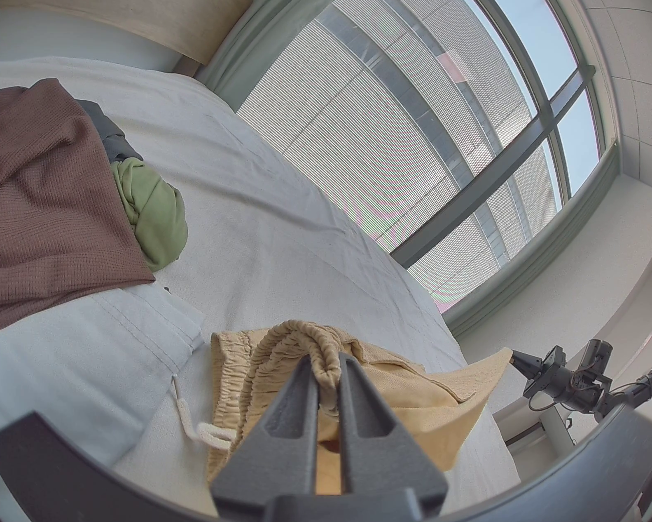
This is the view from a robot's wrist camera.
- Estimate depth: the point at x=419, y=64.
(1) 252 centimetres
(2) 119 centimetres
(3) 82 centimetres
(4) 173 centimetres
- (3)
- distance camera the point at x=382, y=203
(1) 126 centimetres
(2) 90 centimetres
- (1)
- From where this photo was taken, how far away is the point at x=300, y=234?
(1) 80 centimetres
(2) 17 centimetres
(3) 48 centimetres
(4) 28 centimetres
- (3)
- Give me the depth of the point at x=198, y=250.
(1) 13 centimetres
(2) 8 centimetres
(3) 4 centimetres
(4) 23 centimetres
- (4)
